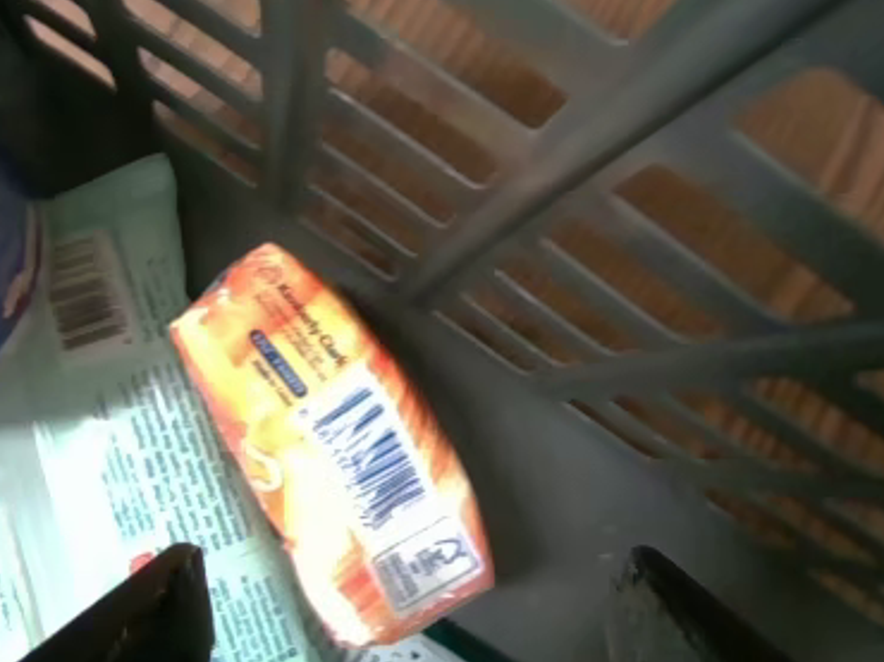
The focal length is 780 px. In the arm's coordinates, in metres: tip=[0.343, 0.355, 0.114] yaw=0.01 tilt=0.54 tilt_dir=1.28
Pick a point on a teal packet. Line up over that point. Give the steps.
Teal packet: at (99, 474)
Going straight down, the gripper lands at: (357, 521)
Offset right in the image ≈ -0.049 m
Offset up in the image ≈ 0.004 m
Image right, in the arm's axes = (cos(yaw), sin(yaw)) = (cos(0.01), sin(0.01)) = (1.000, 0.010)
Image up, in the arm's axes = (-sin(yaw), cos(yaw)) = (-0.010, 1.000)
Move = offset right × image right + offset up × image up = -0.049 × (1.000, 0.010) + 0.004 × (-0.010, 1.000) = (-0.049, 0.004) m
New position = tip + move = (0.343, 0.355) + (-0.049, 0.004) = (0.294, 0.359) m
Distance to move = √((-0.049)² + 0.004²) = 0.049 m
Lined up before moving (within 0.02 m)? 0.049 ≥ 0.02, so no
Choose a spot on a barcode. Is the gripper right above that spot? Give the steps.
Barcode: at (89, 299)
Going straight down, the gripper lands at: (357, 521)
Offset right in the image ≈ -0.054 m
Offset up in the image ≈ 0.041 m
Image right, in the arm's axes = (cos(yaw), sin(yaw)) = (cos(0.01), sin(0.01)) = (1.000, 0.010)
Image up, in the arm's axes = (-sin(yaw), cos(yaw)) = (-0.010, 1.000)
Move = offset right × image right + offset up × image up = -0.054 × (1.000, 0.010) + 0.041 × (-0.010, 1.000) = (-0.054, 0.040) m
New position = tip + move = (0.343, 0.355) + (-0.054, 0.040) = (0.289, 0.395) m
Distance to move = √((-0.054)² + 0.040²) = 0.067 m
Lined up (within 0.02 m)? 0.067 ≥ 0.02, so no
